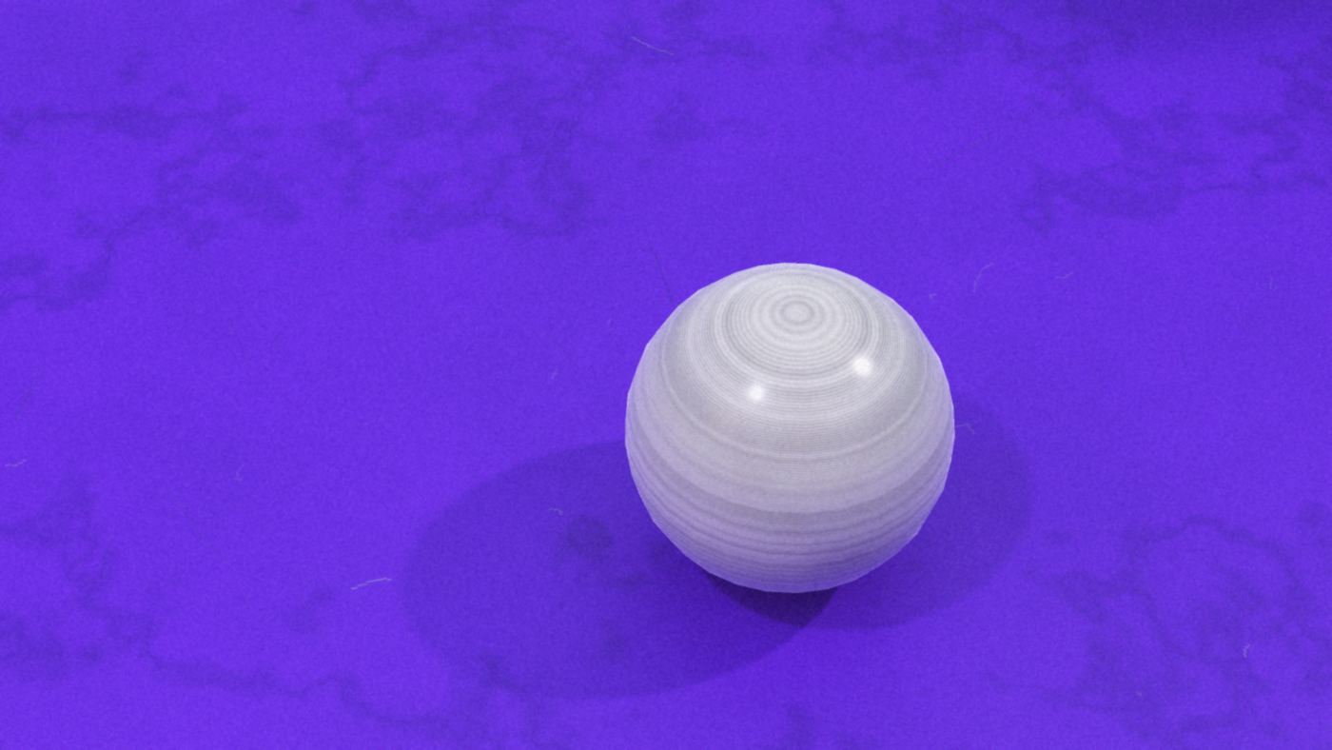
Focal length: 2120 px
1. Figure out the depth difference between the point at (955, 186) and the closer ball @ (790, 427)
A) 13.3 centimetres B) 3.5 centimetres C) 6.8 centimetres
A)
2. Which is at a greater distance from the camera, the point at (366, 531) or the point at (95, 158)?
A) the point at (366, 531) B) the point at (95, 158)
B)
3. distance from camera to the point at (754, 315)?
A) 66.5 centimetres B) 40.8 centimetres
B)
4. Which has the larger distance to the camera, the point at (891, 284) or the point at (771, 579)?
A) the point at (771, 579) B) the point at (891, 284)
B)
